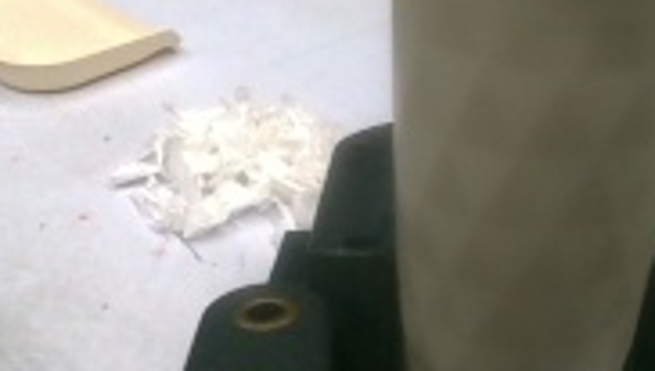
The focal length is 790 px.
The surface at (8, 199) has a depth from the camera of 38.3 centimeters.
The nearer to the camera, of the surface at (142, 250) and the surface at (106, 70), is the surface at (142, 250).
The surface at (203, 275) lies at roughly 34.7 centimeters from the camera.
Along the camera's viewing axis, the surface at (311, 99) is 46.8 centimeters out.
